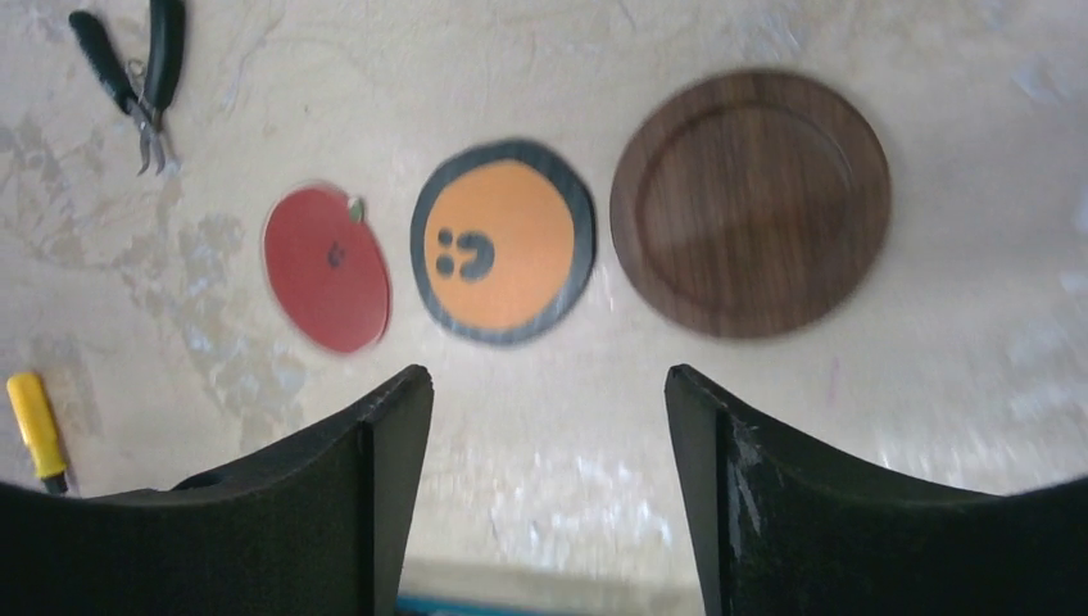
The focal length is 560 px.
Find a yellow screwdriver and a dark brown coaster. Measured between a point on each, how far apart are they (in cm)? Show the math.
Yellow screwdriver: pixel (25, 384), depth ≈ 42.2 cm
Dark brown coaster: pixel (753, 185), depth ≈ 18.3 cm
Offset across the image ≈ 48.0 cm
Depth offset = 42.2 - 18.3 = 23.9 cm
Straight-line distance = √(offset across the image² + depth offset²) = √(48.0² + 23.9²) = 53.6 cm
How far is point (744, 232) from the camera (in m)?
0.19
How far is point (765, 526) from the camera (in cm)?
8.1
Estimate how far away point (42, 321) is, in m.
0.41
